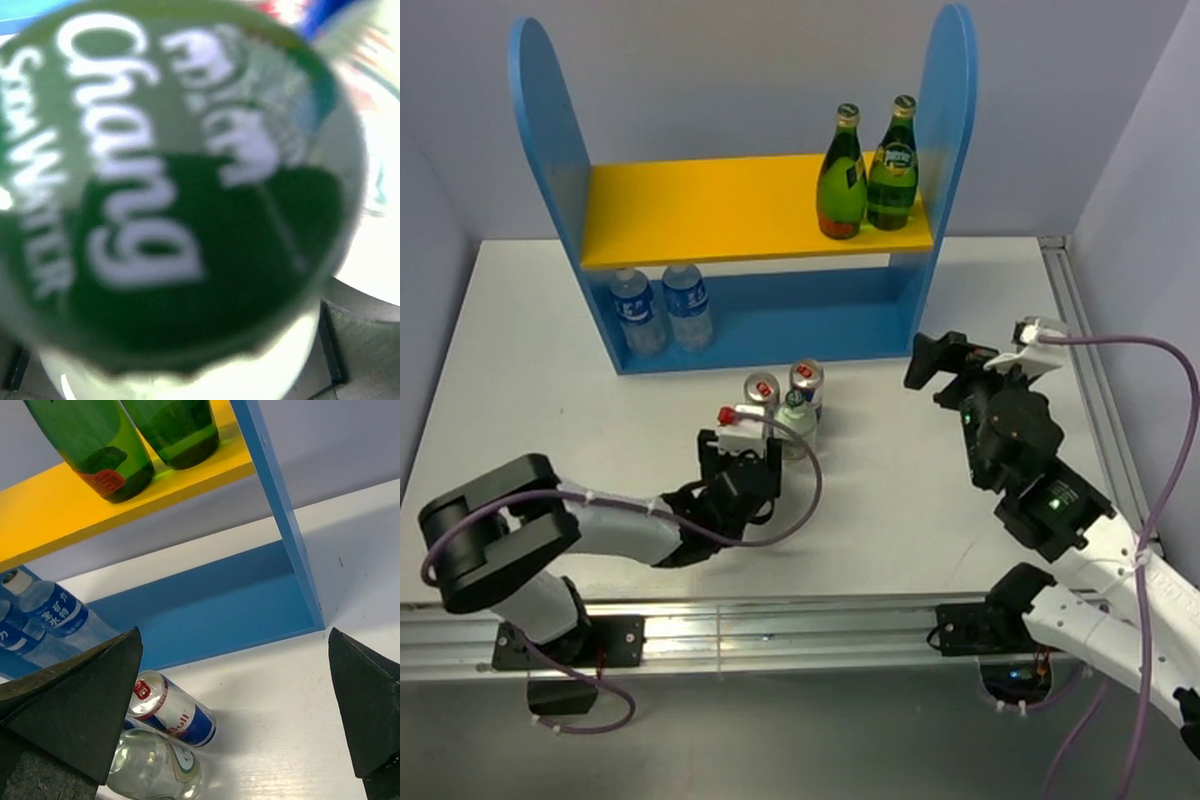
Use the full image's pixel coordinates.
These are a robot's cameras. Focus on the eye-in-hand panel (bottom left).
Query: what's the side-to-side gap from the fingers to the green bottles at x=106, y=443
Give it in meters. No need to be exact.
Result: 0.11 m to the left.
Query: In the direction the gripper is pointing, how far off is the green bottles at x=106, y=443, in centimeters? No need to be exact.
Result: Close to 19 cm.
